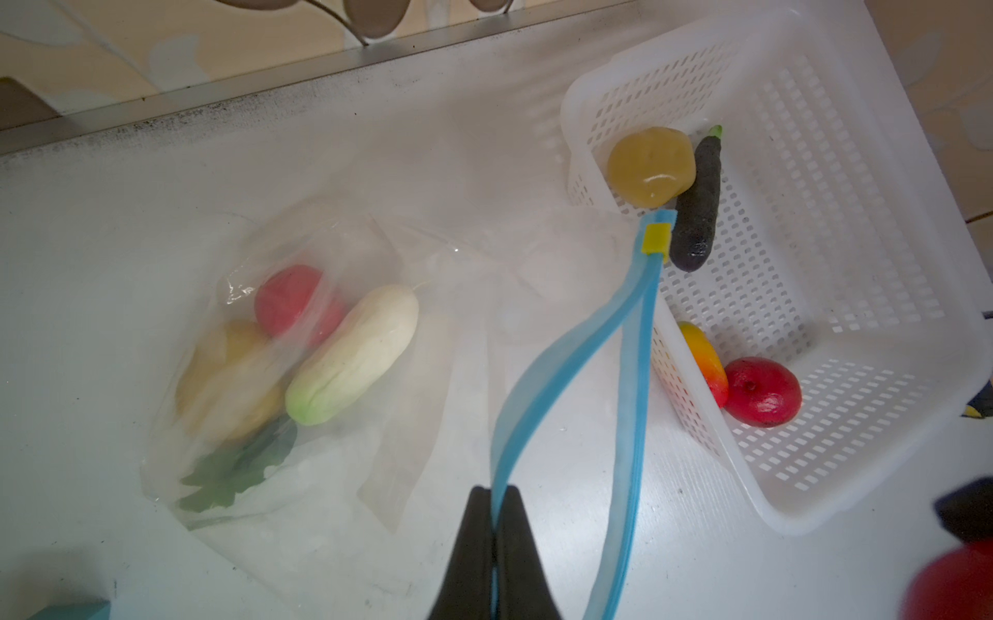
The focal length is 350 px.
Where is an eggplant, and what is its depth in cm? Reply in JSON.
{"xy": [698, 204], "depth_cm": 33.3}
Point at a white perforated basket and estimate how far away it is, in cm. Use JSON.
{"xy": [806, 515], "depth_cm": 24.1}
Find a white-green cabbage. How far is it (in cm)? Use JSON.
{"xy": [355, 354], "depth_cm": 26.1}
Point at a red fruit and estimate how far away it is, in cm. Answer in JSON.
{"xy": [763, 391], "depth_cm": 30.1}
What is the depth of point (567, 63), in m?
0.378
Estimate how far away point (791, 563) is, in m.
0.347
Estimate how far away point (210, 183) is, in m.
0.310
